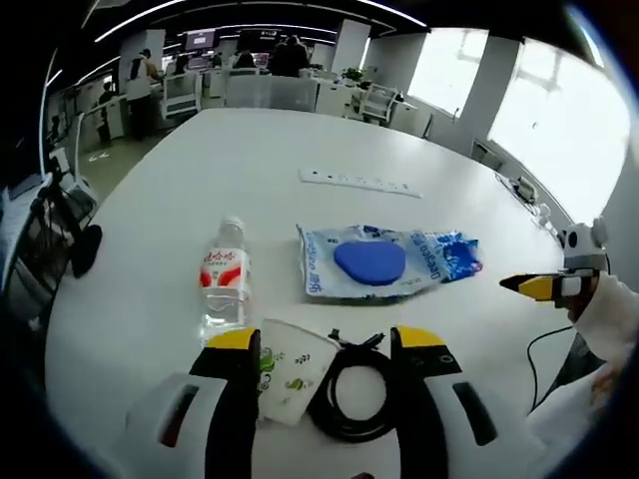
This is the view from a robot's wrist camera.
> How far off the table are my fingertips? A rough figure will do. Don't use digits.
Ten centimetres.
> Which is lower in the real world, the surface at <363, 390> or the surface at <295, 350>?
The surface at <363, 390>.
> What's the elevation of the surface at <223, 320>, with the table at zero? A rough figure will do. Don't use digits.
Four centimetres.
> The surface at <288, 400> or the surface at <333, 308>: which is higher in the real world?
The surface at <288, 400>.
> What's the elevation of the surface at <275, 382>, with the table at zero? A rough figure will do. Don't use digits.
Six centimetres.
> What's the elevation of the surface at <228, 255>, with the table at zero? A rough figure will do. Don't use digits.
Six centimetres.
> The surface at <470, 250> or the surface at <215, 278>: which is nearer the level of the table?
The surface at <470, 250>.
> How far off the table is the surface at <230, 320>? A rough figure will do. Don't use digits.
Four centimetres.
